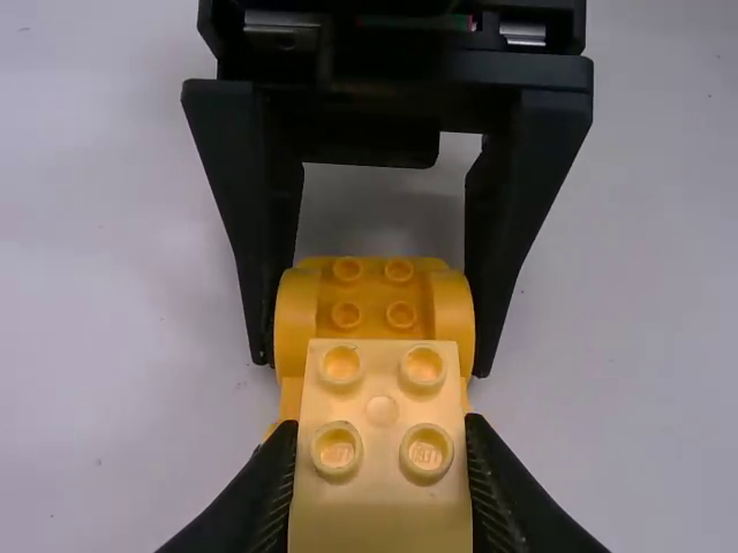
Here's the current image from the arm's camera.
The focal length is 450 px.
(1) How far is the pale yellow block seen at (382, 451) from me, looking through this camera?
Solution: From where the picture was taken, the pale yellow block seen at (382, 451) is about 8.3 centimetres away.
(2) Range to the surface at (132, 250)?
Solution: The estimated depth of the surface at (132, 250) from the camera is 17.1 centimetres.
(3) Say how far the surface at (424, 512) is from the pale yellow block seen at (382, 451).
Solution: The real-world distance between the surface at (424, 512) and the pale yellow block seen at (382, 451) is approximately 1.3 centimetres.
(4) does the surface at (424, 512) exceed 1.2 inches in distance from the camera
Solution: yep
